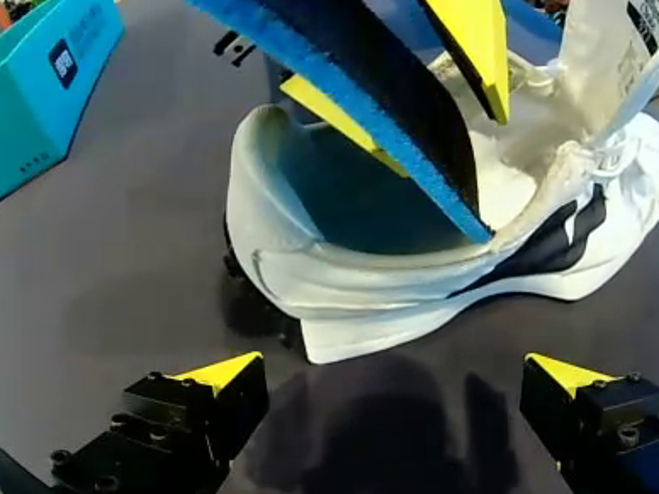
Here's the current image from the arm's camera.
Prompt: How far is the spot at (433, 306) from me, looking through this camera, in mm?
Response: 169

Prompt: What's the 3D distance the spot at (439, 435) to the spot at (433, 306), in mm?
Response: 68

Prompt: Could you check which is nearer to the camera, the spot at (439, 435) or the spot at (580, 92)?
Response: spot at (580, 92)

